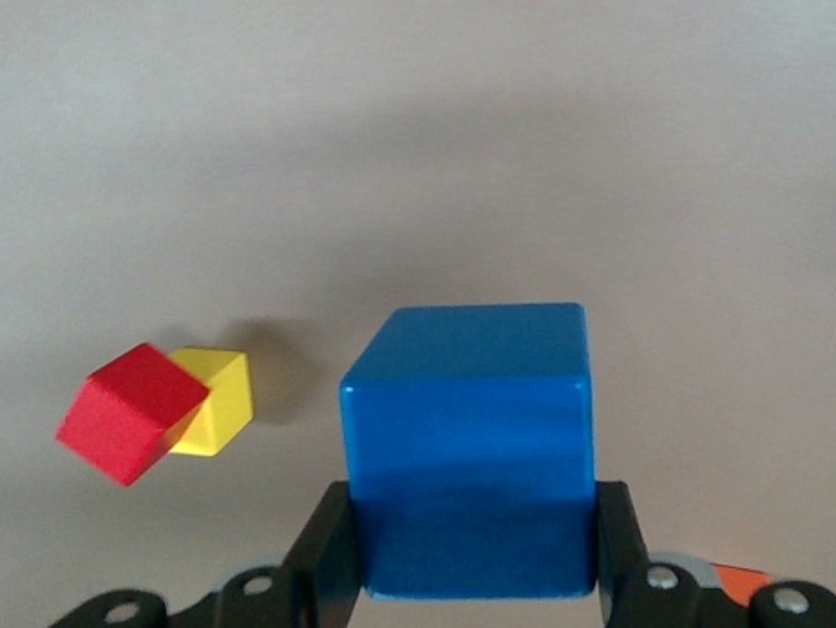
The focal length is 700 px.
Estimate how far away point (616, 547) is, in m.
0.127
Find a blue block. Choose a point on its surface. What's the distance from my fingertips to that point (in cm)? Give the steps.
Where the fingertips would meet: at (477, 513), depth ≈ 16.4 cm
Blue block: at (471, 446), depth ≈ 14.6 cm
Forward = object depth - fingertip depth = 14.6 - 16.4 = -1.8 cm
Right of the fingertips ≈ 0.0 cm
Down from the fingertips ≈ -2.0 cm
Total distance = √(forward² + right² + down²) = √((-1.8)² + 0.0² + (-2.0)²) = 2.7 cm
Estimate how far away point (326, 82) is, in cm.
40.5
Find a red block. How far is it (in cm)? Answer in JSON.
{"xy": [131, 415], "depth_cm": 37.4}
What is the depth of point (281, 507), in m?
0.502
